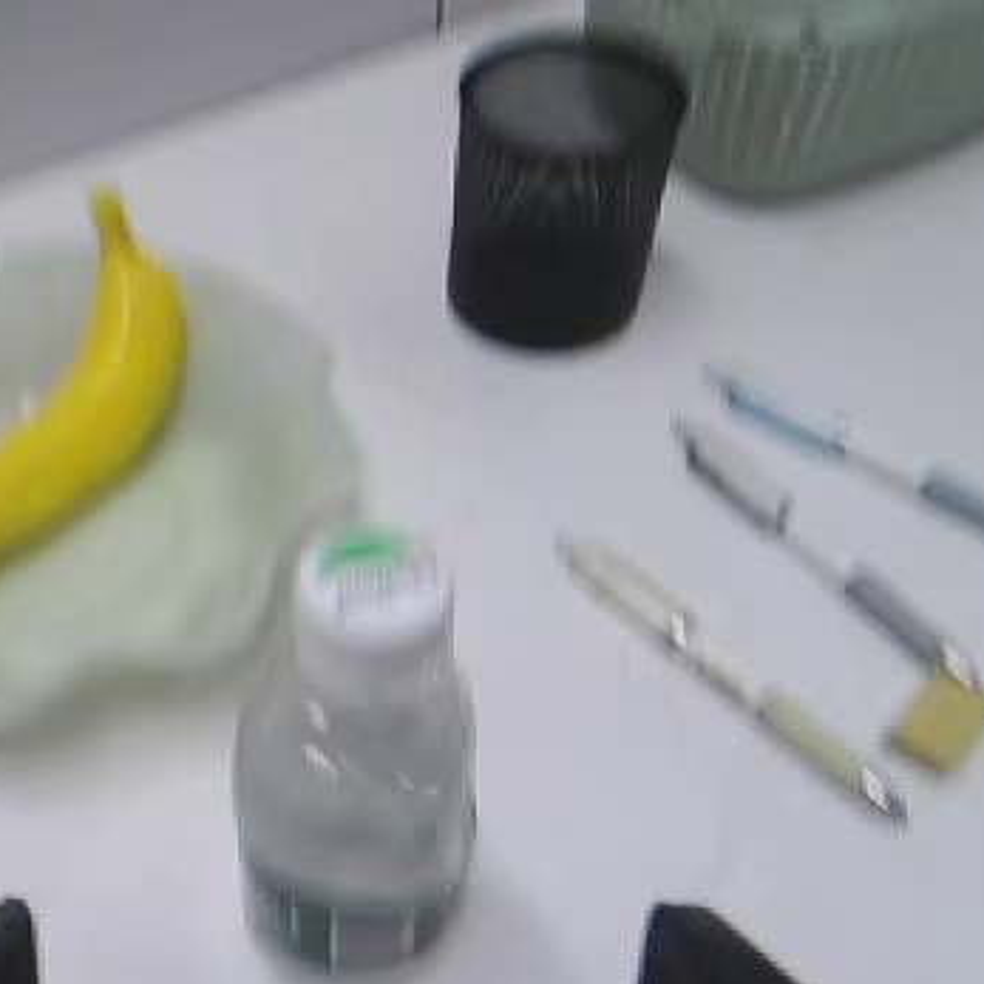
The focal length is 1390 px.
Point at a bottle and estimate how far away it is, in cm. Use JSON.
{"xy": [358, 755], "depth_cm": 29.4}
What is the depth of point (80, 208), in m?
0.629
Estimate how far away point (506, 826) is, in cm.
42.4
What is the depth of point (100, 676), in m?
0.438
